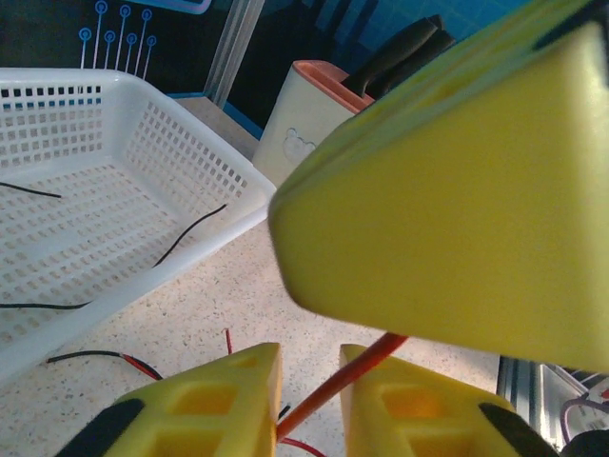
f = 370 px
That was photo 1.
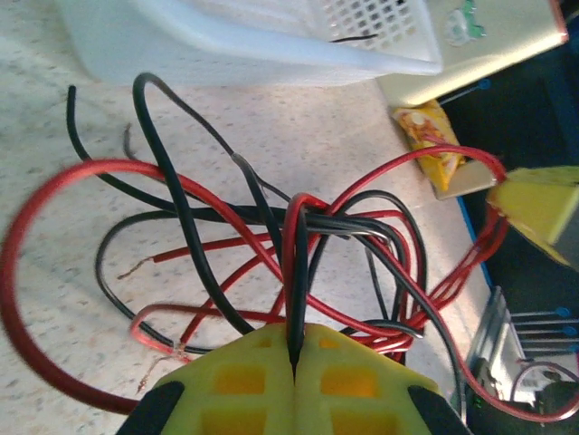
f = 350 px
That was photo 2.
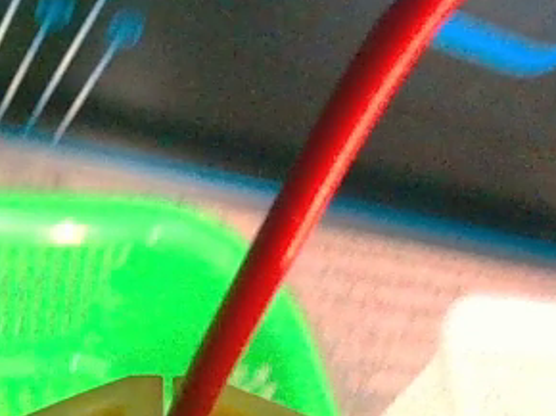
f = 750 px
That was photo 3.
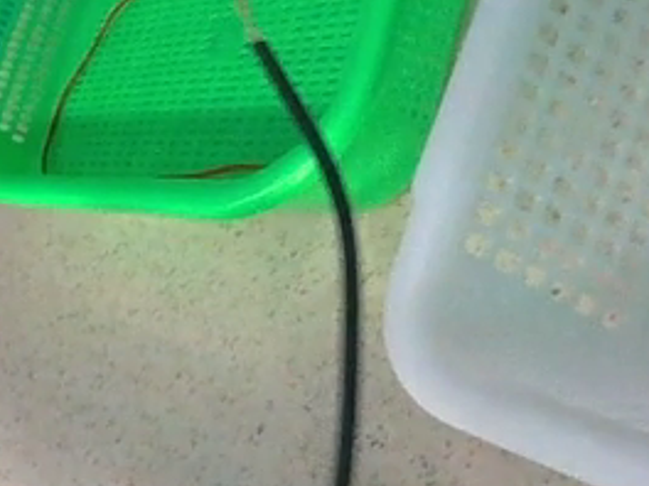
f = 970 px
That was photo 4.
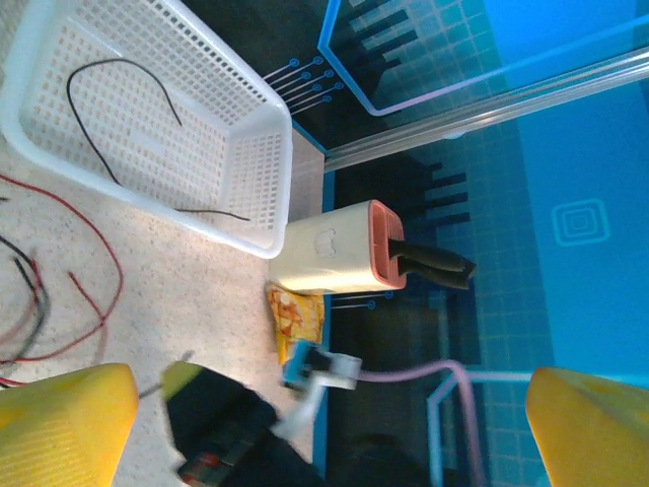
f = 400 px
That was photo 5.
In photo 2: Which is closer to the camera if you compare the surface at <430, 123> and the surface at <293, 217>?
surface at <293, 217>

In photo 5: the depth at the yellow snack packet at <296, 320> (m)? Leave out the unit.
0.664

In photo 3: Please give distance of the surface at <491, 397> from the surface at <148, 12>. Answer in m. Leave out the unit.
0.299

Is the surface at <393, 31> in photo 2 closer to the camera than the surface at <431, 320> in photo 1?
no

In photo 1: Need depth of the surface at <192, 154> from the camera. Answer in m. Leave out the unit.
0.436

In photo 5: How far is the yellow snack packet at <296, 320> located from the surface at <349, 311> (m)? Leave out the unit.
0.193

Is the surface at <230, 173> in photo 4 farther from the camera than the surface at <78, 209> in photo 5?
yes

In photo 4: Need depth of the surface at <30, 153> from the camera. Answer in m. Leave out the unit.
0.621

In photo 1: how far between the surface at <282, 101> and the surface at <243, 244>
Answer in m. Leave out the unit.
0.189

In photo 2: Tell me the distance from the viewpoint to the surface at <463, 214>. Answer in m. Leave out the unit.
0.640

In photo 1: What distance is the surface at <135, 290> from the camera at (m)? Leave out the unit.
0.246

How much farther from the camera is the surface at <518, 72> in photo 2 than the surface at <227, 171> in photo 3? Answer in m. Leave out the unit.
0.087

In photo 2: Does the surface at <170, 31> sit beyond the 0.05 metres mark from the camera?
yes

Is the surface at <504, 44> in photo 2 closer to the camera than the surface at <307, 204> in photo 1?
no

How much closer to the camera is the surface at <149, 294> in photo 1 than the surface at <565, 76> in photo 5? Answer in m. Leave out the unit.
0.330

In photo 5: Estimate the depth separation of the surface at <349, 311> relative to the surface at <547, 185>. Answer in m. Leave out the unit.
0.140

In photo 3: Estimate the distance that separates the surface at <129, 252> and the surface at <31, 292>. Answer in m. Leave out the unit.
0.043

